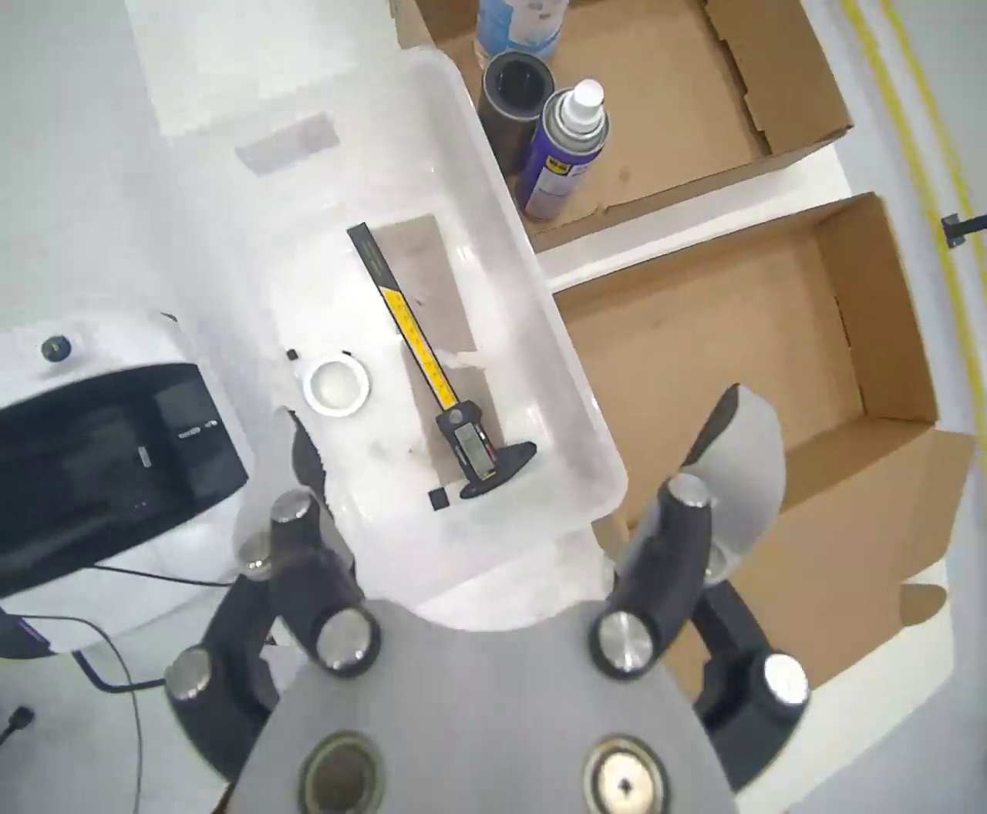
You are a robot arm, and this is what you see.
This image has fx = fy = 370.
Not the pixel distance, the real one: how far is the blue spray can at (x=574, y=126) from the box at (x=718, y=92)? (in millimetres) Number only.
242
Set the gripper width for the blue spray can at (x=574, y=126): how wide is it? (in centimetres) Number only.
4.0
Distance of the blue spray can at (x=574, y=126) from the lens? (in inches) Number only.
8.2
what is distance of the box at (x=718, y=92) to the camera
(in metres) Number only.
0.328
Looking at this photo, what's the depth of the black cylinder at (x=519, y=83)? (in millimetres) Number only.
244
